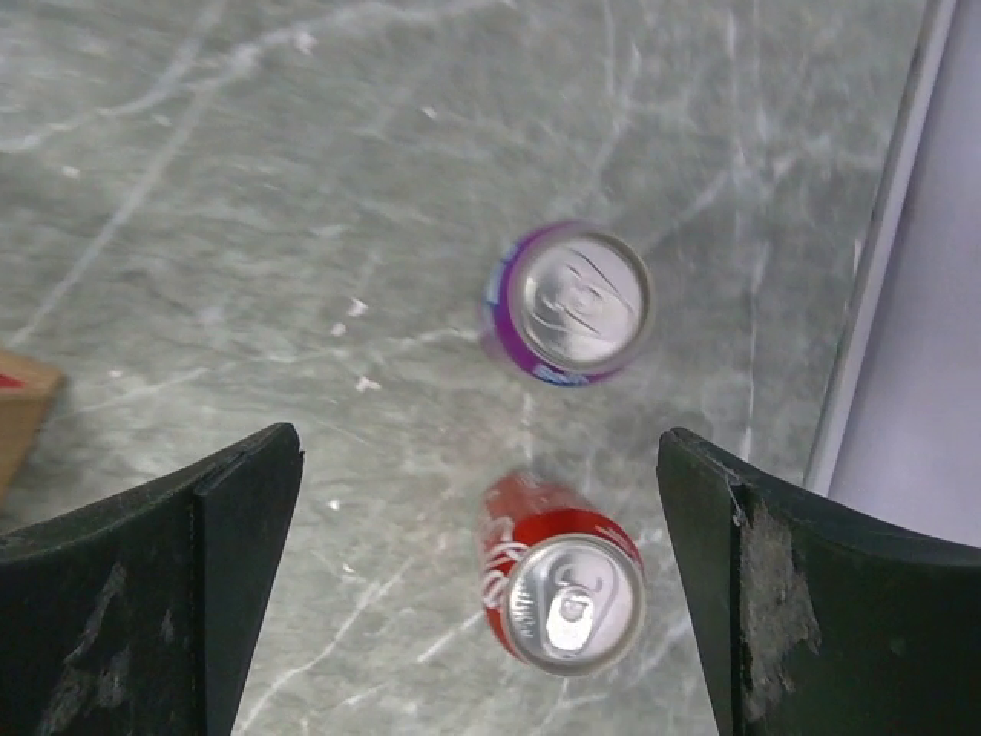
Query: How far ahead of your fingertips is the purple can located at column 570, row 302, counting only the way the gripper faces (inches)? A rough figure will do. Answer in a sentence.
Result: The forward offset of the purple can located at column 570, row 302 from the gripper's fingertips along the gripper's pointing direction is 3 in.
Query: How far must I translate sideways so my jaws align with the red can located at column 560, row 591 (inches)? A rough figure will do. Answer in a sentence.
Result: Taken left-right from the claw, the red can located at column 560, row 591 is located 1 in right.
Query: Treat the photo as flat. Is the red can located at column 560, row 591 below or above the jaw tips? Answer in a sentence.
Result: In the photo, the red can located at column 560, row 591 is below the jaw tips.
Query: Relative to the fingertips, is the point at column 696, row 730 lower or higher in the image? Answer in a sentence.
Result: The point at column 696, row 730 is lower in the image.
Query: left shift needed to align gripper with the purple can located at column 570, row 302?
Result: No
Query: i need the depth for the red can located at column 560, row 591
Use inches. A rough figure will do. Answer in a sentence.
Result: The photo places the red can located at column 560, row 591 at a depth of 9 in.
